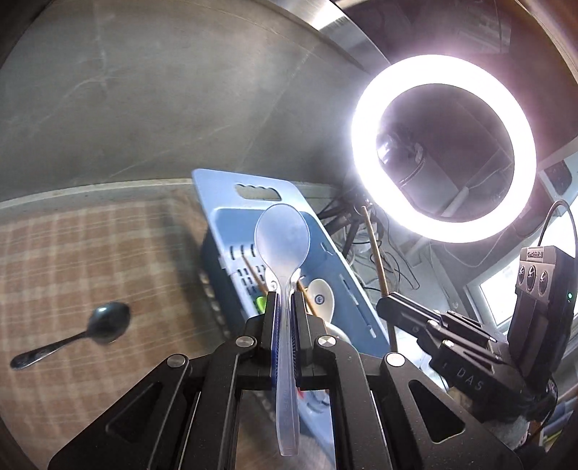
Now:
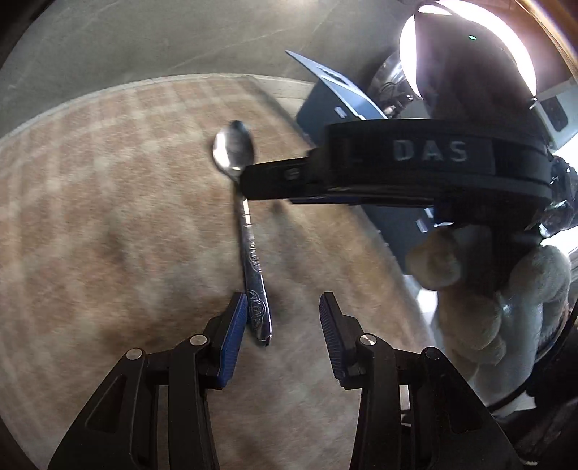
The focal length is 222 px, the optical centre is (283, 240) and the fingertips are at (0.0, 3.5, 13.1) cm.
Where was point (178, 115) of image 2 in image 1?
[78, 257]
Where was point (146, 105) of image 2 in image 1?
[61, 239]
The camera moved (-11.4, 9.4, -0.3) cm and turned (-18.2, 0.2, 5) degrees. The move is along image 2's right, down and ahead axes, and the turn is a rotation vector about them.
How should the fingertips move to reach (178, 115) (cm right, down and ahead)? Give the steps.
Match in image 1: (78, 257)
Lens distortion: too large to triangulate
Depth ≈ 15.3 cm
Right of the camera ≈ -9.0 cm
Down from the camera ≈ -10.7 cm
From the fingertips = (right, down, depth) − fingertips = (-9.0, -10.7, 15.3) − (0.0, 3.5, 13.1) = (-9.0, -14.2, 2.2) cm
Between the fingers? no
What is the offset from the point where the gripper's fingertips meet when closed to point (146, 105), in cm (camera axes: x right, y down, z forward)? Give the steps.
Match in image 1: (61, 239)
Lens distortion: too large to triangulate
Depth ≈ 14.1 cm
Right of the camera ≈ -12.2 cm
Down from the camera ≈ -11.9 cm
From the fingertips = (right, down, depth) − fingertips = (-12.2, -11.9, 14.1) − (0.0, 3.5, 13.1) = (-12.2, -15.4, 1.0) cm
Between the fingers? no
